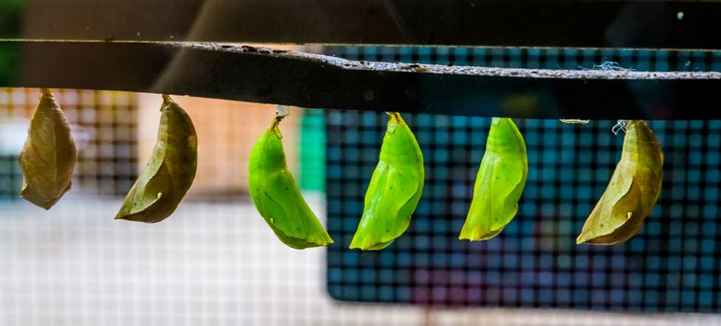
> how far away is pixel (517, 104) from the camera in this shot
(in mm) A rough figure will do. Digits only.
280
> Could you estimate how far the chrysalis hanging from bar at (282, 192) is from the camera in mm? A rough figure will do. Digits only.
312
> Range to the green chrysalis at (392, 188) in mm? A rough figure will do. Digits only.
310
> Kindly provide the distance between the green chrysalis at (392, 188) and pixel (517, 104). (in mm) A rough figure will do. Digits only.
47
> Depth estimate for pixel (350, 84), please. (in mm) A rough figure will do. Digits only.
275
